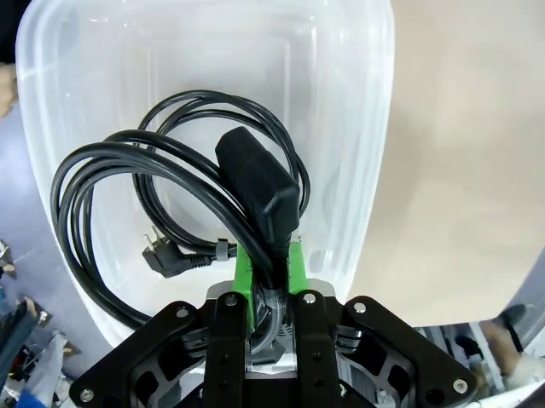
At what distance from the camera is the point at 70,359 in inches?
87.28

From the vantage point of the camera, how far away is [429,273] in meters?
0.353

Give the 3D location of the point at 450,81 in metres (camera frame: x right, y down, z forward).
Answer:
(0.160, -0.111, 0.231)

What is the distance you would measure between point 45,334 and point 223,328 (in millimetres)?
2934

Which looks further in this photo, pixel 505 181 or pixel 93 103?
pixel 505 181

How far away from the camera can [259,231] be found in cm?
12.4

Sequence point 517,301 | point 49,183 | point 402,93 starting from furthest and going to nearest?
point 517,301 > point 402,93 > point 49,183

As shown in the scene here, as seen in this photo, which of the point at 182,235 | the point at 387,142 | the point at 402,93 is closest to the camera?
the point at 402,93

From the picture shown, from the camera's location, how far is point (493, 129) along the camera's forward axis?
0.250 m

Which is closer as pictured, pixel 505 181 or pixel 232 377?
pixel 232 377

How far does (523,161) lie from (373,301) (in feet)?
0.995

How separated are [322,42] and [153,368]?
242 millimetres

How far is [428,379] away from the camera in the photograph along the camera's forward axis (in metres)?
0.072

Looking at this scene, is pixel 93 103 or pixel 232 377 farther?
pixel 93 103

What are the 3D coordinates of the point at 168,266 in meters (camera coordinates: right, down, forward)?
(-0.103, 0.061, 0.291)

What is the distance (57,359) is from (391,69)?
2.853 m

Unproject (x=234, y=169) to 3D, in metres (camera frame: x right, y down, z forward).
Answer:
(-0.014, -0.013, 0.116)

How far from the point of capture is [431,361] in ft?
0.256

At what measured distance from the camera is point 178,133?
0.253 meters

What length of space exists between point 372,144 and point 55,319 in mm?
2623

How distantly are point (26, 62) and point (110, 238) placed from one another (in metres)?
0.175

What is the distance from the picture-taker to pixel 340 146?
0.893 feet

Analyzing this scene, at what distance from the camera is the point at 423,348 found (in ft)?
0.273
